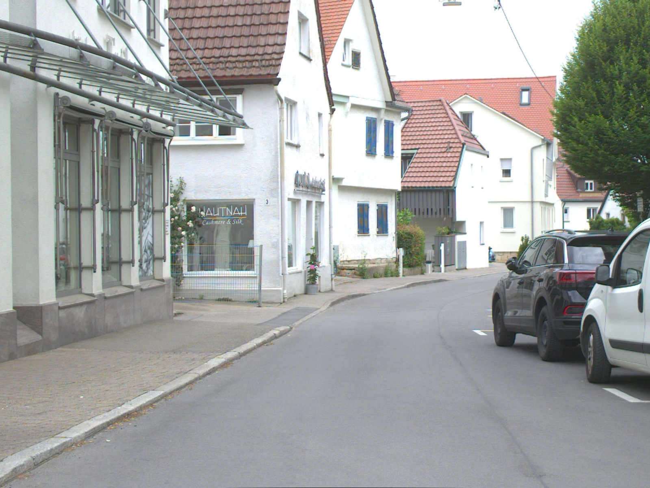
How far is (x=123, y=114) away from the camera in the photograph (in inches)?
804

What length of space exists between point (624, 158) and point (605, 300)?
3161 centimetres

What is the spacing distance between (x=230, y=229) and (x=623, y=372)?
755 inches

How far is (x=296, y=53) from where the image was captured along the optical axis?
1259 inches

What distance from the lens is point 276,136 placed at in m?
31.0

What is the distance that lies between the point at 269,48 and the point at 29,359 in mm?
16822

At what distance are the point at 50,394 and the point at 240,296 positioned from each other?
18140mm

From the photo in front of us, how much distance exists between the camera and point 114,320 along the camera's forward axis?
65.1 ft

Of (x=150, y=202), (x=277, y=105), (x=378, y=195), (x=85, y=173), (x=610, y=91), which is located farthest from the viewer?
(x=378, y=195)

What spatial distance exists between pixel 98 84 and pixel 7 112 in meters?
2.12

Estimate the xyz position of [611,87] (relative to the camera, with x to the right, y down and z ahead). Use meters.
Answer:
(9.34, -5.07, 45.32)

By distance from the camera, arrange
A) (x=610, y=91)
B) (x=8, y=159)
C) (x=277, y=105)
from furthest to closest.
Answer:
(x=610, y=91)
(x=277, y=105)
(x=8, y=159)

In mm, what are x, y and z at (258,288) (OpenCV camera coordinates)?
(-1470, 986, 31049)

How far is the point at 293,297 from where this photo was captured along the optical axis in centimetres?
3100

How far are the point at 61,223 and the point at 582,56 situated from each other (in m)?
32.9

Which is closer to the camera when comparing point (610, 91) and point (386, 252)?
point (610, 91)

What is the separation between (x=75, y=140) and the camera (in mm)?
19327

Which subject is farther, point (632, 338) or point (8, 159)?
point (8, 159)

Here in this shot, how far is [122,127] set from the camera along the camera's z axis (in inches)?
797

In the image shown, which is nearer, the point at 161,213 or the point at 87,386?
the point at 87,386

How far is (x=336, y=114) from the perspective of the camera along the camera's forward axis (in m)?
37.5

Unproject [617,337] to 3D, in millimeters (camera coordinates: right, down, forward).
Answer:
(2826, 894, 13435)

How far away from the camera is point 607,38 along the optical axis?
4587 centimetres
